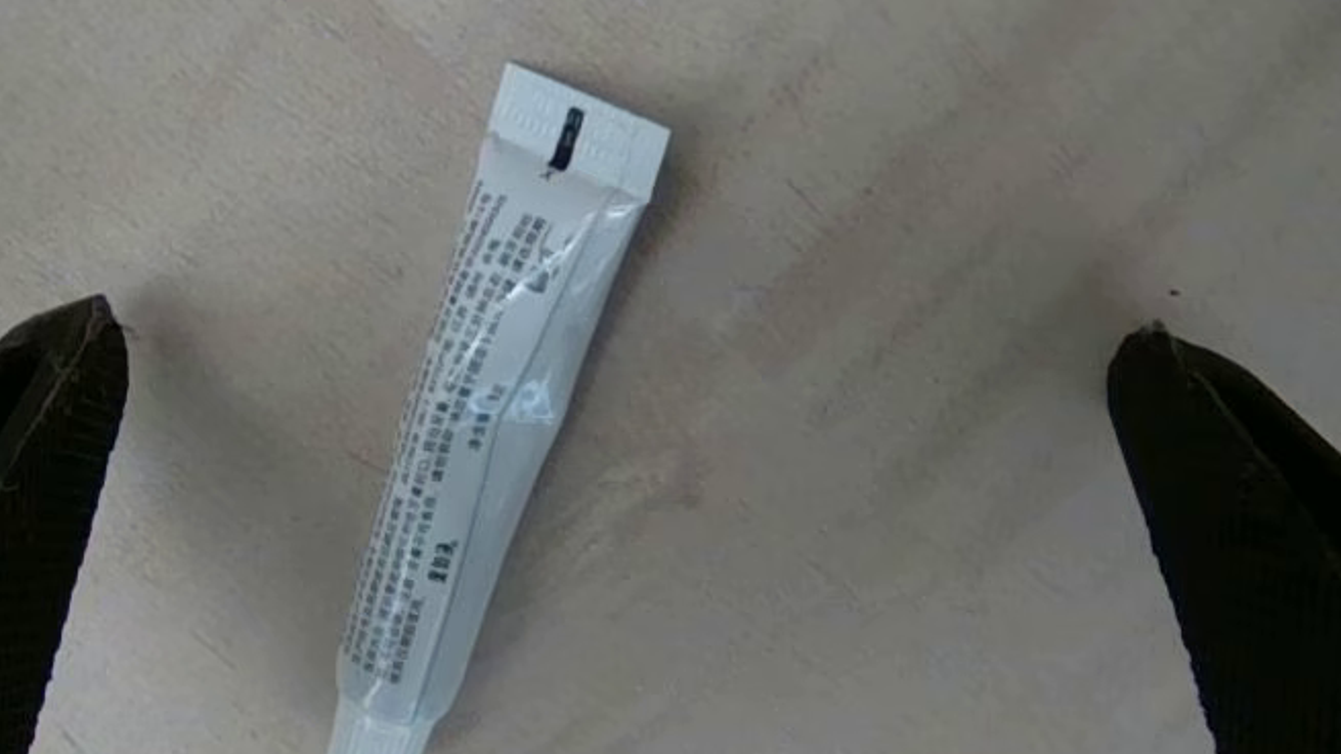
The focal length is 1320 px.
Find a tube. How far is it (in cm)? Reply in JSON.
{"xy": [568, 146], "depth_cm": 11.6}
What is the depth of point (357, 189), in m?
0.125
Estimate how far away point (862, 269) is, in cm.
12.3
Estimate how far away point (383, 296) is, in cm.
12.8
